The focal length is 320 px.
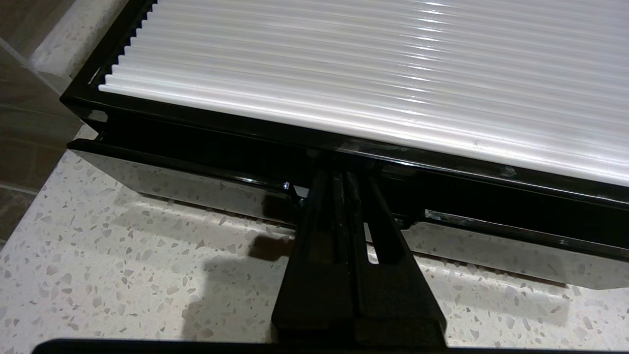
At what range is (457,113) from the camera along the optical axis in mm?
106

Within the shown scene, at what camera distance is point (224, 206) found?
14.5cm

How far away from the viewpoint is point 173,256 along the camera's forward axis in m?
0.15

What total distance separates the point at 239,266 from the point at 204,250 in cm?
1.9

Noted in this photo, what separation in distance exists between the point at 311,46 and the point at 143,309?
136mm

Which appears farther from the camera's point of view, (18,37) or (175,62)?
(18,37)

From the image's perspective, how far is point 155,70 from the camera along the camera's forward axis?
11.8 cm

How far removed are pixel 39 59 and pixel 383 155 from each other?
170 mm

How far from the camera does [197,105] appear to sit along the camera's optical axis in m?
0.11

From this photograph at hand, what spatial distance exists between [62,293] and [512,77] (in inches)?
8.31

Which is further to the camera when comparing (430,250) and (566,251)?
(430,250)

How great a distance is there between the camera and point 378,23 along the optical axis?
125mm

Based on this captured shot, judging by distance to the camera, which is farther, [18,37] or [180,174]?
[18,37]

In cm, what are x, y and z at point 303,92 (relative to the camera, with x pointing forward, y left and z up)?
(11.1, 0.4, 3.1)

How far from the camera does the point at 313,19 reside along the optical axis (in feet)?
0.41

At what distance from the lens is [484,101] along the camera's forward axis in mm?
108

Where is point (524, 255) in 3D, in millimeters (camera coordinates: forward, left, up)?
(115, -76, -27)

